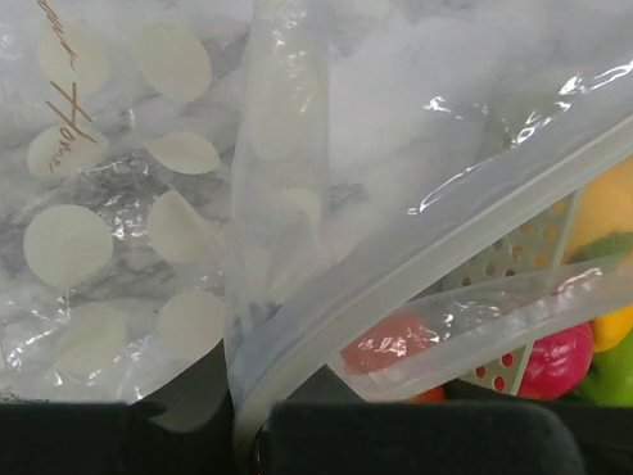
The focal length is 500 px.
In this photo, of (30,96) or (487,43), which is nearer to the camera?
(30,96)

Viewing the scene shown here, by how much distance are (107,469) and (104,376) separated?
0.25 meters

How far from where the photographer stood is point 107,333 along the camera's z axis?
24.9 cm

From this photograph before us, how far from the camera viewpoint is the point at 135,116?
23.1 centimetres

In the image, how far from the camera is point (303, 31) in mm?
259

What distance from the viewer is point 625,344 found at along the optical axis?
13.82 inches

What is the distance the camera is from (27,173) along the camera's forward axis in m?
0.22

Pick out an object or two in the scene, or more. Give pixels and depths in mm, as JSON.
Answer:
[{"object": "zip-top bag", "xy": [120, 208], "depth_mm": 238}]

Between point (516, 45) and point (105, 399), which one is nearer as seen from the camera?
point (105, 399)

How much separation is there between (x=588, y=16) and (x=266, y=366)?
1.178ft

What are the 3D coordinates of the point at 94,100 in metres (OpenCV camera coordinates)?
(-0.100, -0.061, 0.221)

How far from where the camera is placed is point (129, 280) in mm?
247

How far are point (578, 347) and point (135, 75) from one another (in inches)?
11.09

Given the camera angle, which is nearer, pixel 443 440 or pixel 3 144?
pixel 443 440

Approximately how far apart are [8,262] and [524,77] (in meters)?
0.32

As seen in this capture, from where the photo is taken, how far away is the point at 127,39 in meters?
0.22

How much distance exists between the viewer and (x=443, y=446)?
0.03 meters

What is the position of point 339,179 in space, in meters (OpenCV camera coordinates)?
(0.013, -0.033, 0.290)
